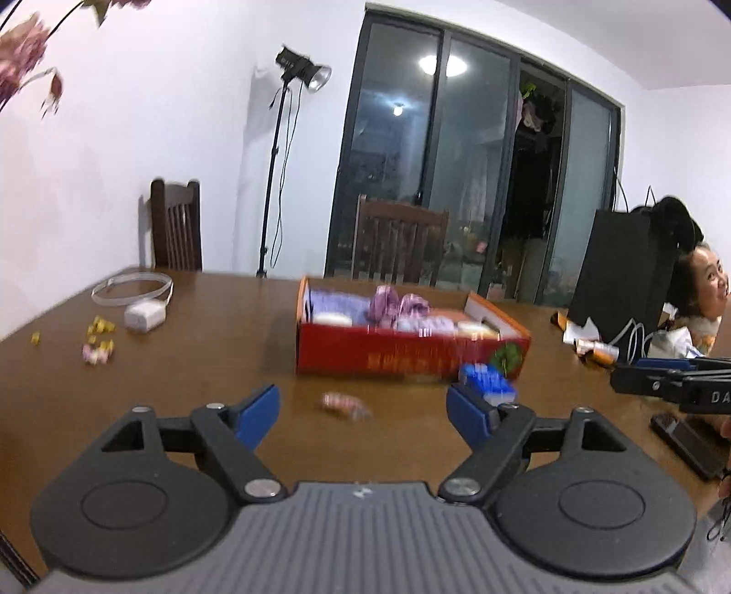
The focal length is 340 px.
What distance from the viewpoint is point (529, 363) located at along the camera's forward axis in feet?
1.74

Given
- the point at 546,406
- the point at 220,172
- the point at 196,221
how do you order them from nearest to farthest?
the point at 546,406 → the point at 196,221 → the point at 220,172

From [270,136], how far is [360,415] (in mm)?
1939

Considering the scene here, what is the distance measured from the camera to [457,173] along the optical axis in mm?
2188

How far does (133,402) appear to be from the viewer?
28.9 cm

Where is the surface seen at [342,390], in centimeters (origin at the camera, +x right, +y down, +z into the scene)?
(-2.5, 10.0, 39.0)

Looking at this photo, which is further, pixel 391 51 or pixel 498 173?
pixel 498 173

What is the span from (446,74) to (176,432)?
2515 millimetres

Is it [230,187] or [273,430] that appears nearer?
[273,430]

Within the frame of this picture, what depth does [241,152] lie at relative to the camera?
1807 mm

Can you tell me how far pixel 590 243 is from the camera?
761mm

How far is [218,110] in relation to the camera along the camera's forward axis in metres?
1.23

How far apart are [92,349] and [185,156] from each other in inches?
36.89

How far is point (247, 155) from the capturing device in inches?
72.24

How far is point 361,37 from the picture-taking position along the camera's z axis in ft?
5.73

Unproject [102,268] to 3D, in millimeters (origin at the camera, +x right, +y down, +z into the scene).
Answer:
(-612, -86, 623)

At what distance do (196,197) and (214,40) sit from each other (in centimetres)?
64.7

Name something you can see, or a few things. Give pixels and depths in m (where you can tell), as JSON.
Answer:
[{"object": "small pink wrapper", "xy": [345, 405], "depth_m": 0.343}, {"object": "person", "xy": [704, 293]}, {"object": "blue tissue pack", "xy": [487, 382], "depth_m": 0.400}, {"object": "red cardboard box", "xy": [389, 354], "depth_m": 0.420}]
